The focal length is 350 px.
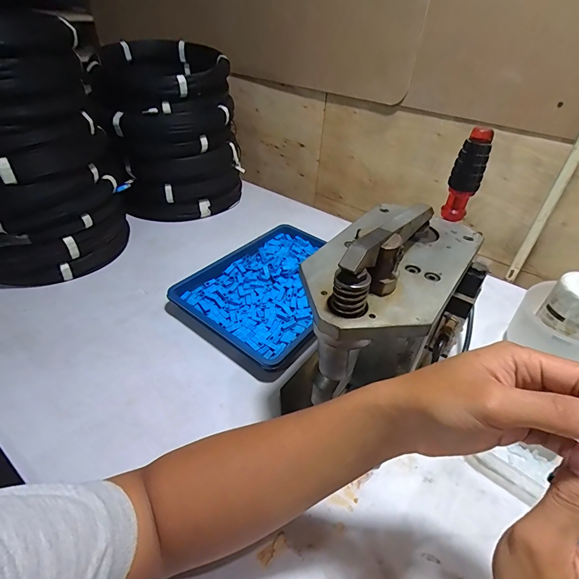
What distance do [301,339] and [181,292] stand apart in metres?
0.222

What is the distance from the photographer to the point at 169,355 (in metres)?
0.530

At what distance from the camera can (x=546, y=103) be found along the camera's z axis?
628mm

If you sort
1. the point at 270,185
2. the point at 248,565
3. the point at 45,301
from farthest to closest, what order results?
the point at 270,185, the point at 45,301, the point at 248,565

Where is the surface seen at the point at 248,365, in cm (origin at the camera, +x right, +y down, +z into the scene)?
(-6.1, 11.1, 52.0)

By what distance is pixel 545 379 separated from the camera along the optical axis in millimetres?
218

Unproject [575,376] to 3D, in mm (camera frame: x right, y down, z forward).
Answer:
(170, 52, 211)

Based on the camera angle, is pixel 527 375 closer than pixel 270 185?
Yes

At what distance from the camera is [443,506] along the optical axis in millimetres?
392

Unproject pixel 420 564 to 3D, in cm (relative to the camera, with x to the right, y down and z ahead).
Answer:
(12.9, 27.1, 34.9)

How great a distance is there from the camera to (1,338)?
0.528 metres

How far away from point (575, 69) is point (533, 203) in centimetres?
23.1

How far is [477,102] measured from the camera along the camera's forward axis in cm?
69.6

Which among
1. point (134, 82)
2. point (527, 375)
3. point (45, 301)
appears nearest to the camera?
point (527, 375)

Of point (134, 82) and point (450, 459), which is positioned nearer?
point (450, 459)

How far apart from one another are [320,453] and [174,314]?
0.399 meters

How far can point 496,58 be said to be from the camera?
65.1 centimetres

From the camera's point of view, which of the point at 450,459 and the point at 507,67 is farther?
the point at 507,67

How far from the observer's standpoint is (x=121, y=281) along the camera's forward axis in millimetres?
647

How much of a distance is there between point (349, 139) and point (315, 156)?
0.106 metres

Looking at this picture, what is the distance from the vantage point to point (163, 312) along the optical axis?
1.975ft

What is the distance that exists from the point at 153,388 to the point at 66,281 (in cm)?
29.6

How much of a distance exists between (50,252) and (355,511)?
0.585 m
